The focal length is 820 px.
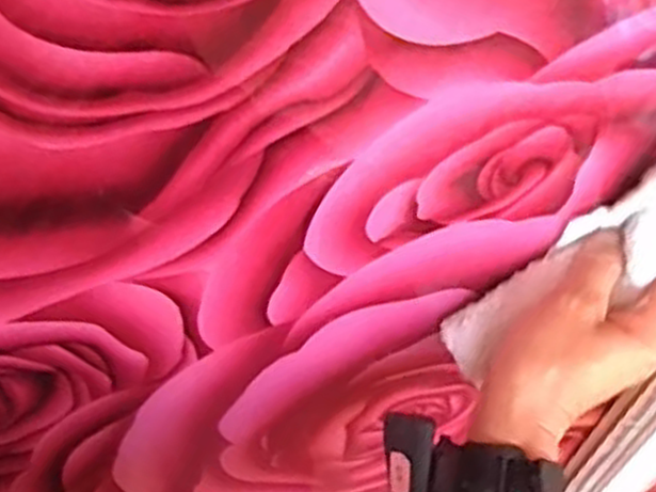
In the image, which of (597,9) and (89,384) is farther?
(89,384)

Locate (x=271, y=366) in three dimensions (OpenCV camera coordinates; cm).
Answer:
(-3.6, 7.5, 51.3)

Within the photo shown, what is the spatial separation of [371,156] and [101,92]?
5.49 inches

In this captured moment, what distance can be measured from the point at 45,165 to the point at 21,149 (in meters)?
0.013

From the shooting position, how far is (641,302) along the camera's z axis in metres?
0.498

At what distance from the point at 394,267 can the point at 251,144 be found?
0.147 metres

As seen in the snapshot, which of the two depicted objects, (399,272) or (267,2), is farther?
(399,272)

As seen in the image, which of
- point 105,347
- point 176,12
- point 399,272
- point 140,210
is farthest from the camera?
point 399,272

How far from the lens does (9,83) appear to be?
292 mm

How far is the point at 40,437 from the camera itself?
471 millimetres

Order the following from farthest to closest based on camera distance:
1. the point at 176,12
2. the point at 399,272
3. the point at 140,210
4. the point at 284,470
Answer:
1. the point at 284,470
2. the point at 399,272
3. the point at 140,210
4. the point at 176,12

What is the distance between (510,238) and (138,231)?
0.739ft

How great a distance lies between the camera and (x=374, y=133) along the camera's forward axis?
15.44 inches

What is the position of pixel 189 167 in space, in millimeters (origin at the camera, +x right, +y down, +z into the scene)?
(-62, -35, 361)

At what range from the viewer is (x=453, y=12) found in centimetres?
36.0

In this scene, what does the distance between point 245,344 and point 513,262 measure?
0.164 meters

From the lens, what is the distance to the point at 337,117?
37.6cm

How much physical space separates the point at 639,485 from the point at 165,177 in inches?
23.39

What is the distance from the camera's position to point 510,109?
42.0 cm

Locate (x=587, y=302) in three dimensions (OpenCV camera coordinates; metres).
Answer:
(0.133, 0.032, 0.481)

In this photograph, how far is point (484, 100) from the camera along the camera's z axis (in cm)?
40.7

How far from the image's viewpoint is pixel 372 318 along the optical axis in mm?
514

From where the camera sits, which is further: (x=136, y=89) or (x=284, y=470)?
(x=284, y=470)
